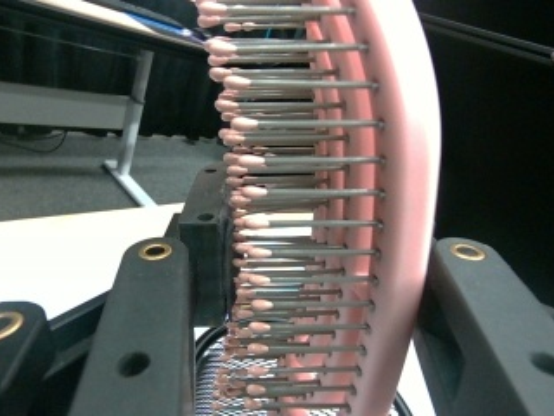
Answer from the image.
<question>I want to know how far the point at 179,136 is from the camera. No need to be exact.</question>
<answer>2.39 m or so.</answer>
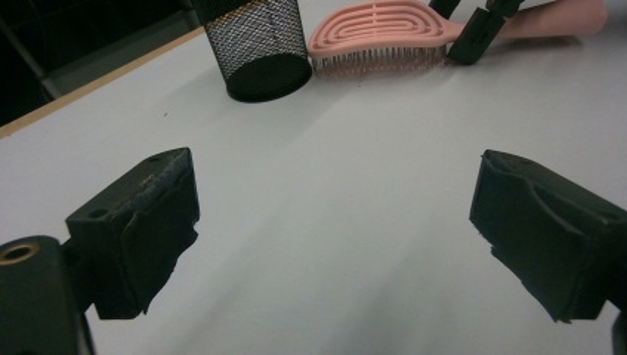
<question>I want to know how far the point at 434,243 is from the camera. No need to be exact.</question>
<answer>0.16 m or so.</answer>
